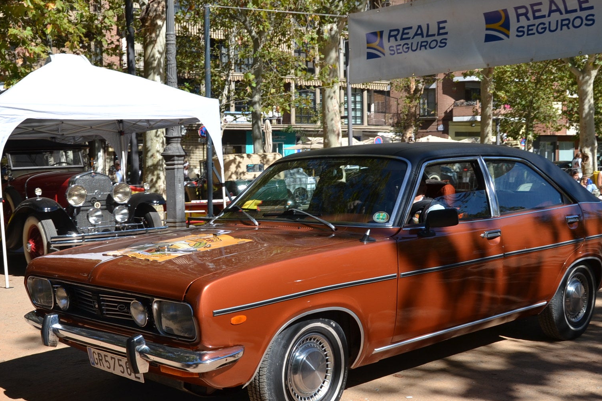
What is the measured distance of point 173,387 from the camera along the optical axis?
14.4 feet

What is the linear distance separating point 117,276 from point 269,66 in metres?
36.1

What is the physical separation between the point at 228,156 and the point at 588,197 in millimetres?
24305

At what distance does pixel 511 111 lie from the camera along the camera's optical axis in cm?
5241

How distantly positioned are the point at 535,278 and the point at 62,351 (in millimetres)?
3855

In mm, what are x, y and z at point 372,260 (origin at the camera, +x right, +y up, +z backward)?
(422, -361, -4650)

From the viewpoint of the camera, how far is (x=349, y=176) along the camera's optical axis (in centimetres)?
536

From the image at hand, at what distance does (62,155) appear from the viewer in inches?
494

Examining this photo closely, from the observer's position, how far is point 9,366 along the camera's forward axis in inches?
235

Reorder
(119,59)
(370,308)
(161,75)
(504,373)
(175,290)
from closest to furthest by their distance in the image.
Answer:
(175,290)
(370,308)
(504,373)
(161,75)
(119,59)

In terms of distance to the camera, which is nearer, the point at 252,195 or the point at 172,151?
the point at 252,195

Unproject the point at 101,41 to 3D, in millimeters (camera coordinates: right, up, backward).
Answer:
(-6993, 5555, -27015)

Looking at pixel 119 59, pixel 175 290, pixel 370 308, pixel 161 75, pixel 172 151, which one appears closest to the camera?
pixel 175 290

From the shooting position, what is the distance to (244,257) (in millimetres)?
4353

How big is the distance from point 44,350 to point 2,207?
3.73m

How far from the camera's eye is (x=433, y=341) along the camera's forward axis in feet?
17.0

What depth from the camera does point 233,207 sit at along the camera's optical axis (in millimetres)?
5846

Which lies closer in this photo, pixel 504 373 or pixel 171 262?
pixel 171 262

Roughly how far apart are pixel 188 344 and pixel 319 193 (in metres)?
1.80

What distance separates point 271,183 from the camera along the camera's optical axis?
578 cm

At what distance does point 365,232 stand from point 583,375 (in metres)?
2.01

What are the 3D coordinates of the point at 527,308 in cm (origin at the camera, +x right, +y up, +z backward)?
(169, -81, -591)

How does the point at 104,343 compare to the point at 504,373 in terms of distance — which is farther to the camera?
the point at 504,373
